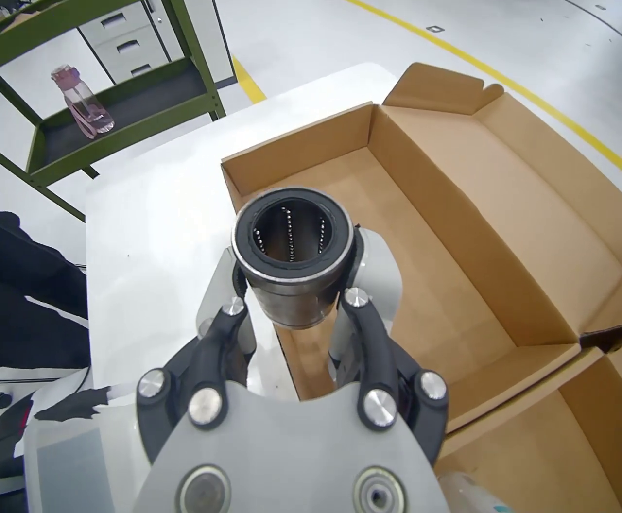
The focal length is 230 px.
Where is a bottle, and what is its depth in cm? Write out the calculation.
Position in the image: (82, 103)
Edge pixels: (69, 109), (93, 93)
Apparent span = √((93 − 69)² + (109 − 93)²) = 29 px
Actual span ≈ 9.2 cm
Distance from the camera = focal length × actual span ÷ apparent span = 230 × 9.2 ÷ 29 = 73.0 cm
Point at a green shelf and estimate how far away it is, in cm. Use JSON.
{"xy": [112, 107], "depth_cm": 84.3}
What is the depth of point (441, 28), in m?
1.549
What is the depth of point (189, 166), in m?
0.378
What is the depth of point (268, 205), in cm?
11.2
